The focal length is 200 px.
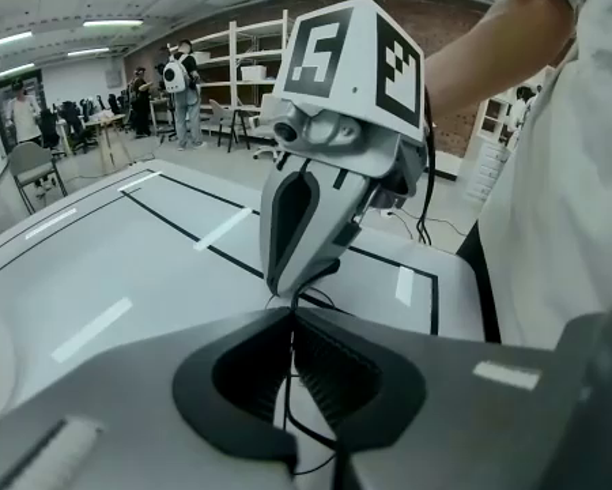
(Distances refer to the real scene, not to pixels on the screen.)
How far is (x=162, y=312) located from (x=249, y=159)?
2.85 metres

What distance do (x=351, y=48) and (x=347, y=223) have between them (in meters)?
0.10

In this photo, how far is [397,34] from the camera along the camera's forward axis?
71 millimetres

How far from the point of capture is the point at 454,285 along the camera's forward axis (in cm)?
19.0

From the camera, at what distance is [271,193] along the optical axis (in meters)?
0.16

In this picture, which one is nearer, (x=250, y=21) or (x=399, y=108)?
(x=399, y=108)

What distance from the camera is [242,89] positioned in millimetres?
2990

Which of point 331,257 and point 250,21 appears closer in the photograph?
point 331,257

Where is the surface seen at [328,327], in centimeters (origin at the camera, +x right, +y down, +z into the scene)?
(1.0, 3.7, 9.0)

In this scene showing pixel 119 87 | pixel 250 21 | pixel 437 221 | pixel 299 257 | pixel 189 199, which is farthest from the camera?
pixel 119 87

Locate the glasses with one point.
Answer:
[318,437]

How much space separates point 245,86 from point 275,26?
4.288 ft

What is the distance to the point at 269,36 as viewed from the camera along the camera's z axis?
2.31 meters

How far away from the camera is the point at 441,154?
8.475 ft

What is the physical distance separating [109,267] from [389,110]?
0.880ft

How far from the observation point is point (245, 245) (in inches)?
8.13

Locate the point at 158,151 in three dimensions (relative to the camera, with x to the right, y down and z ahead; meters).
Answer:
(-2.472, -1.482, 2.671)

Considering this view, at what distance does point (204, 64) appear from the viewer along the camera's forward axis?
104.90 inches
